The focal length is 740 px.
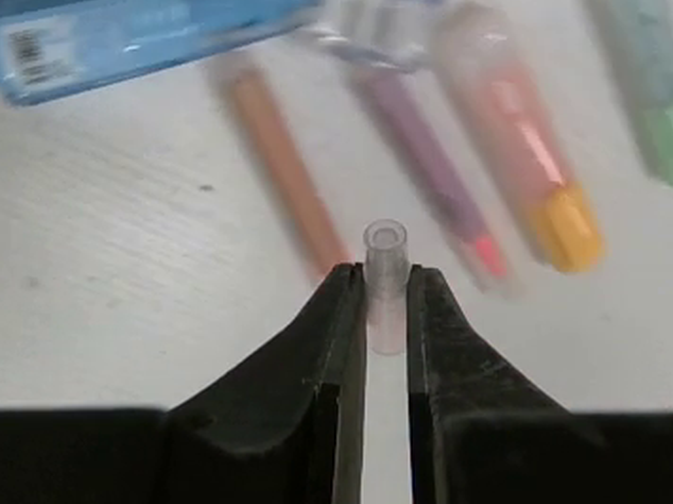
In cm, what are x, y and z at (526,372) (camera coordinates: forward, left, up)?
(32.4, -8.4, -5.3)

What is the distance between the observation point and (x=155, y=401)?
0.261m

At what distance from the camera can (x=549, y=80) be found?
9.69 inches

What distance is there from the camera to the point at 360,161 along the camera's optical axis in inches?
9.36

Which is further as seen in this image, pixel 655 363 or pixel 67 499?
pixel 655 363

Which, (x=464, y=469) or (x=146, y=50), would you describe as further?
(x=146, y=50)

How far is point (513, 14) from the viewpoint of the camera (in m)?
0.227

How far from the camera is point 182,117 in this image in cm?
21.0

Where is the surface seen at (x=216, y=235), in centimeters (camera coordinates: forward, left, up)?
(23.4, 3.6, 0.6)

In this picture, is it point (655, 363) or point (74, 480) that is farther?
point (655, 363)

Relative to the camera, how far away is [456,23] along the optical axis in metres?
0.222

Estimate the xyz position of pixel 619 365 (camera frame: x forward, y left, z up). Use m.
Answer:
(0.348, -0.136, -0.055)

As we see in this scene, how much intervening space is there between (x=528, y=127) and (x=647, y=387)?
19.6 centimetres

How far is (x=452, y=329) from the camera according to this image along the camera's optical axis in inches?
4.17

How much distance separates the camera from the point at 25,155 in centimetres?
20.2

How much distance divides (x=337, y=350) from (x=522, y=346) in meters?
0.231

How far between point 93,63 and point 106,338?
94 millimetres

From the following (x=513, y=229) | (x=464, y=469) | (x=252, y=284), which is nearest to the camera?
(x=464, y=469)

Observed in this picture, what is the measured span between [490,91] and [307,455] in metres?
0.187

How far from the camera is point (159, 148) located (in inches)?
8.38

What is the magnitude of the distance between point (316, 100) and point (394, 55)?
1.34 inches

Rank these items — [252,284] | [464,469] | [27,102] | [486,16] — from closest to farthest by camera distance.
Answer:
[464,469], [27,102], [486,16], [252,284]
